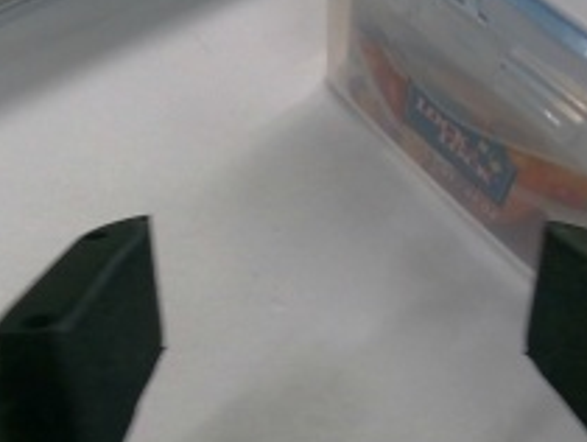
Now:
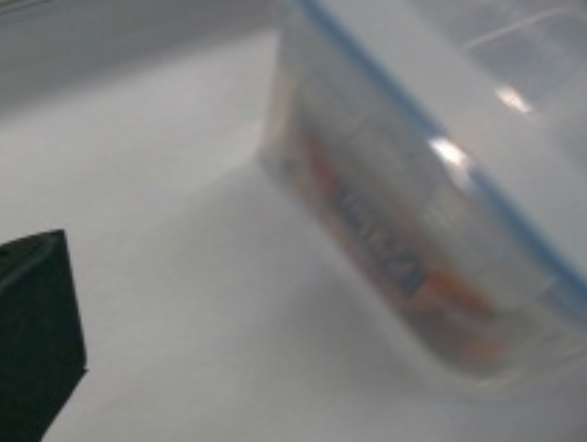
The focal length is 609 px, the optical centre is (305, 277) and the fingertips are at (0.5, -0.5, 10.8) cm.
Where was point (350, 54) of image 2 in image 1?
out of view
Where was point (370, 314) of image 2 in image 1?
[458, 234]
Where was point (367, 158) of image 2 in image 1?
[432, 42]
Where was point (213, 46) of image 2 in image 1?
out of view
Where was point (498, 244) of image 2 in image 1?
out of view
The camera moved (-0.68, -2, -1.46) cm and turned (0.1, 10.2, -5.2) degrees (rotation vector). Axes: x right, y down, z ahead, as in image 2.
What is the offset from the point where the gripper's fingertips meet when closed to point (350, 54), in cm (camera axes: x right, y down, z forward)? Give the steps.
Same point in image 1: out of view, so can't triangulate
Depth ~ 13.6 cm
Right of the camera = (x - centre x) * depth / focal length = (350 - 305) * 13.6 / 609 = 1.0 cm
Down from the camera = (y - centre y) * depth / focal length = (54 - 277) * 13.6 / 609 = -5.0 cm
From the fingertips = (right, down, depth) - fingertips = (1.0, -5.0, 13.6) - (0.5, -0.5, 10.8) = (0.5, -4.5, 2.8) cm
Between the fingers? no
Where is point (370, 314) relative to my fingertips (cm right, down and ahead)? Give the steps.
Same point in image 1: (458, 234)
Lens distortion: small
Without the rotation = (458, 234) rotated by (-0.1, -10.2, 5.2) degrees = (350, 245)
Shift in y = 245 - 314 = -69 px
Pixels from centre = 245 - 277 = -32 px
Depth = (focal length * move down - pixels from centre * move ahead) / shift = (609 * (-2) - (-32) * (-1.46)) / (-69) = (-1218 - 46.72) / (-69) = -1264.72 / (-69) = 18.3 cm
Right of the camera = (x - centre x) * depth / focal length = (370 - 305) * 18.3 / 609 = 2.0 cm
Down from the camera = (y - centre y) * depth / focal length = (314 - 277) * 18.3 / 609 = 1.1 cm
From the fingertips = (right, down, depth) - fingertips = (2.0, 1.1, 18.3) - (0.5, -0.5, 10.8) = (1.5, 1.6, 7.5) cm
Between the fingers? no
